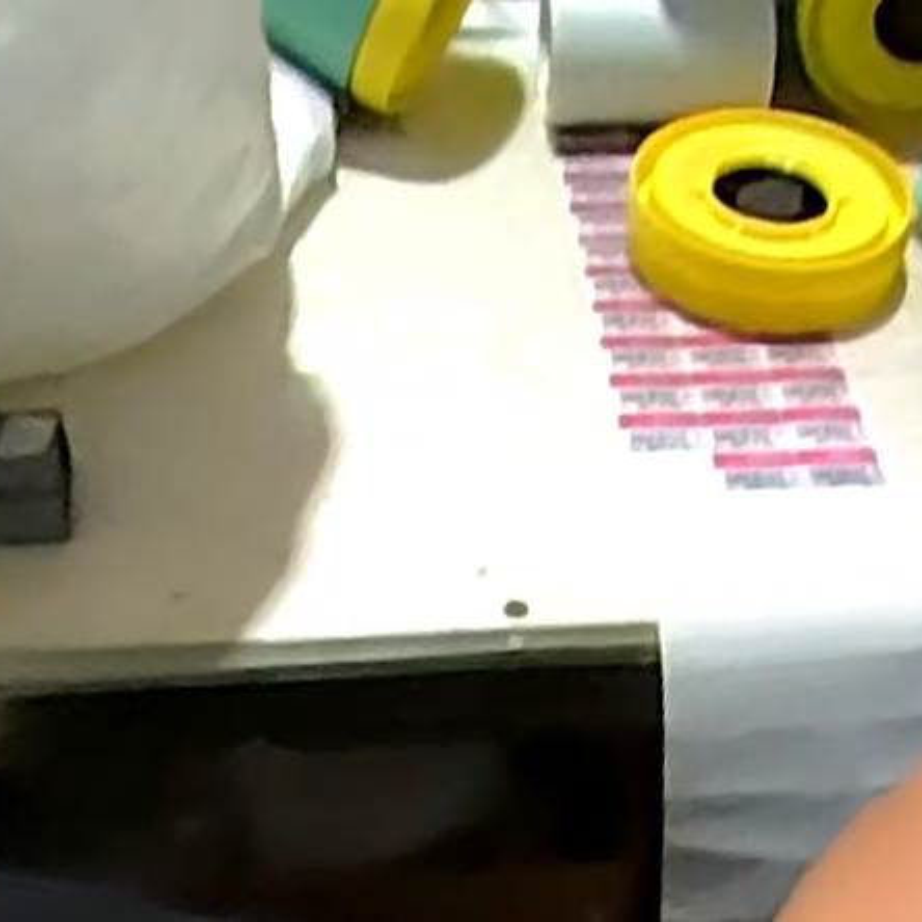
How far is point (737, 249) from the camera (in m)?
0.794
